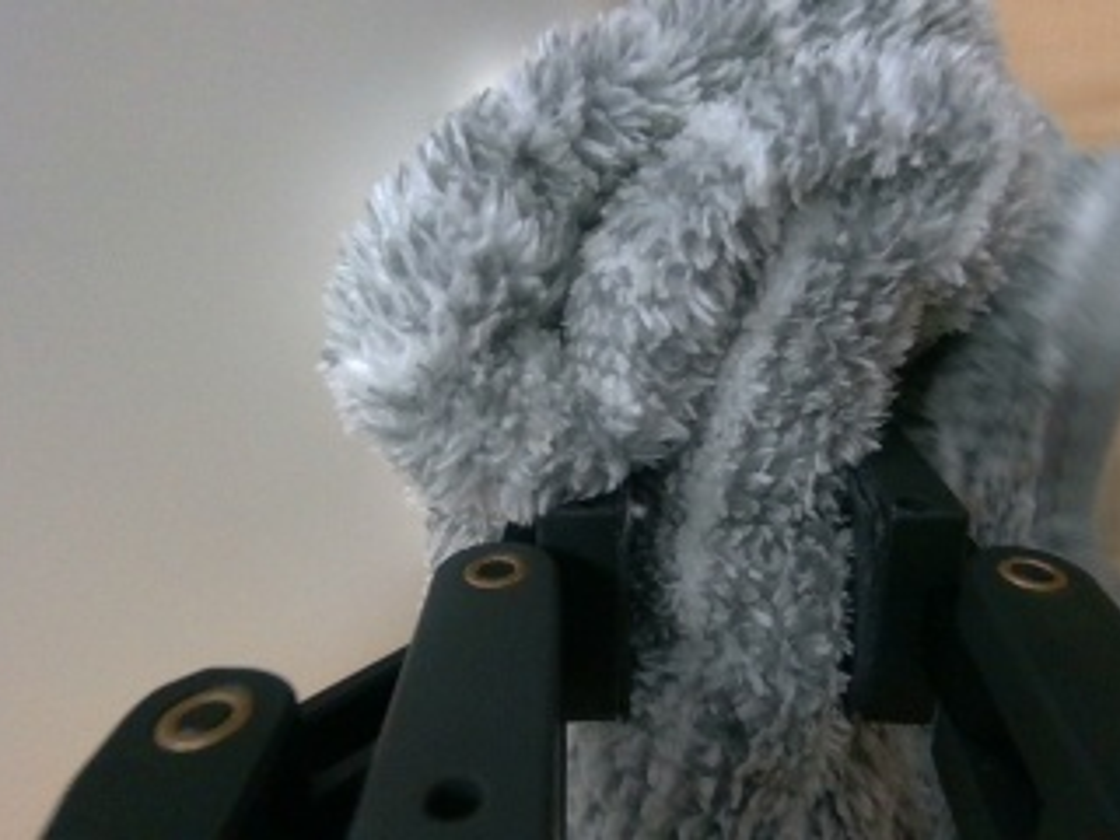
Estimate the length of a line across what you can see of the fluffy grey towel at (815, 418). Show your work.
Real size ≈ 9.4 cm
Opposite edges: (348, 418), (1114, 418)
Size in the image = 1114 − 348 = 766 px
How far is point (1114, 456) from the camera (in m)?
0.13
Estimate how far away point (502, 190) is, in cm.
8.1
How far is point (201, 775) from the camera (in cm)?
5.2
